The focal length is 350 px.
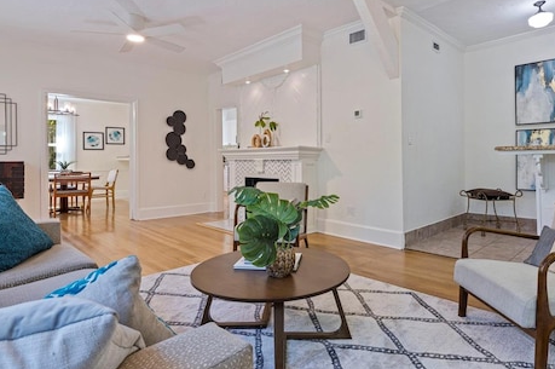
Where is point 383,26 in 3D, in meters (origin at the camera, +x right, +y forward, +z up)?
(1.16, 3.56, 1.72)

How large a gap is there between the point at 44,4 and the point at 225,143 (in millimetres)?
7106

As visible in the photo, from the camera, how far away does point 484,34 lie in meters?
4.44

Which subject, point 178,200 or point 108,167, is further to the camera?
point 108,167

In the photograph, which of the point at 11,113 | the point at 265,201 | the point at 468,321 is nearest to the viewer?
the point at 265,201

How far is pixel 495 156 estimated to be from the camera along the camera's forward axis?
484 cm

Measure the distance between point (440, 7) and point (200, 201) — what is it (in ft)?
17.4

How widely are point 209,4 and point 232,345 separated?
3686mm

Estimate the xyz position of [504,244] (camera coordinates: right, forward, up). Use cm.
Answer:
(265, 392, -70)

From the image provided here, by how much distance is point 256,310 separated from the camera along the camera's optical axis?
255 centimetres

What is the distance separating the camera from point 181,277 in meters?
3.20

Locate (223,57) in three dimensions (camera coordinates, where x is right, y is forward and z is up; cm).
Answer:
(-88, 566, 211)

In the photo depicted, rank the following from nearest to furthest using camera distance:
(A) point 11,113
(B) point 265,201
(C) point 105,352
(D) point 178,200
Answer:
(C) point 105,352
(B) point 265,201
(A) point 11,113
(D) point 178,200

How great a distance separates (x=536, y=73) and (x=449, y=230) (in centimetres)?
243

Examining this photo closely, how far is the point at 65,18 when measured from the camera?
13.5 ft

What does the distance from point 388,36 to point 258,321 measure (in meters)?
3.13

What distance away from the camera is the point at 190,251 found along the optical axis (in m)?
4.12

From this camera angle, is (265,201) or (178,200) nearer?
(265,201)

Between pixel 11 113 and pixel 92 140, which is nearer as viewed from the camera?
pixel 11 113

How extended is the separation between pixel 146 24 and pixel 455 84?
427cm

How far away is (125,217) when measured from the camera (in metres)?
6.53

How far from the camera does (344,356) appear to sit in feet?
6.27

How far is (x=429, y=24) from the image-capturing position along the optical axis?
413 cm
